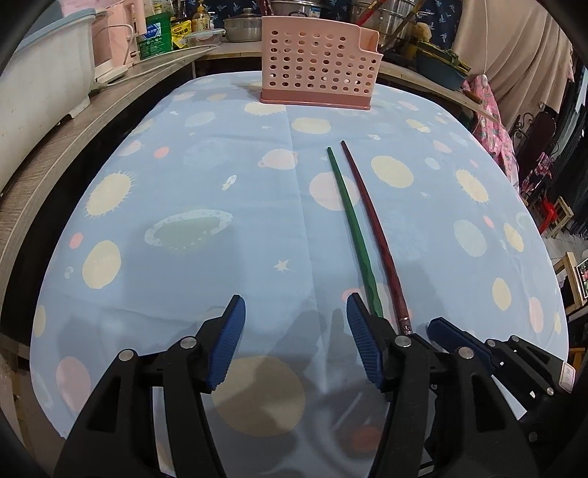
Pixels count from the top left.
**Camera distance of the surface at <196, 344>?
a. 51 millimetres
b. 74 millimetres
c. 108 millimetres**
b.

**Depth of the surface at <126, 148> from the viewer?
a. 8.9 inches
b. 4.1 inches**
a.

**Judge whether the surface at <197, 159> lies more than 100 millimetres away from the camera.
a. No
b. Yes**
b.

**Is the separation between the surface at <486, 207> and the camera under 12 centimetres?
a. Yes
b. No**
b.

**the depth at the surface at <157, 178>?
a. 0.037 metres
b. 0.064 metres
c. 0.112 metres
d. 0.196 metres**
d.

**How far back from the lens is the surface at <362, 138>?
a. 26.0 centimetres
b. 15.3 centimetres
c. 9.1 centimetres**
a.

